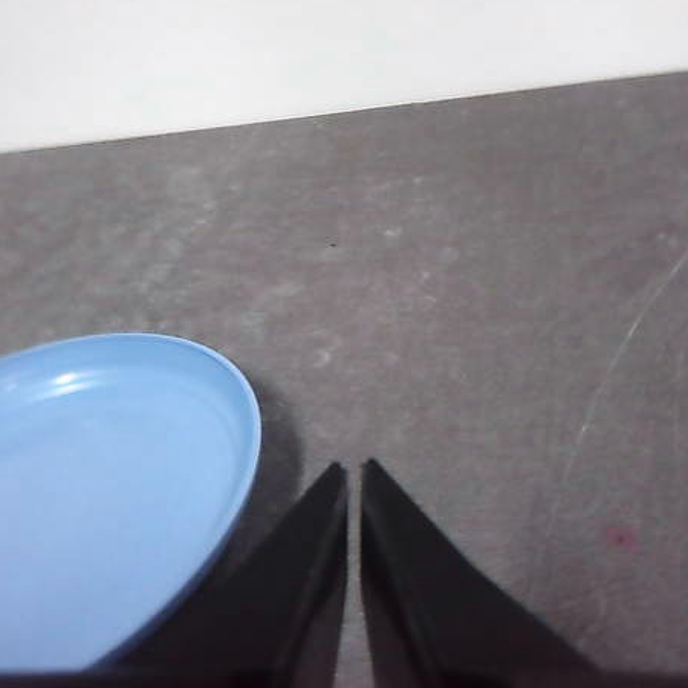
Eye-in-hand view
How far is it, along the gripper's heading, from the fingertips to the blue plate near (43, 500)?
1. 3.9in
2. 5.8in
2

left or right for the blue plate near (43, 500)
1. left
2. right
1

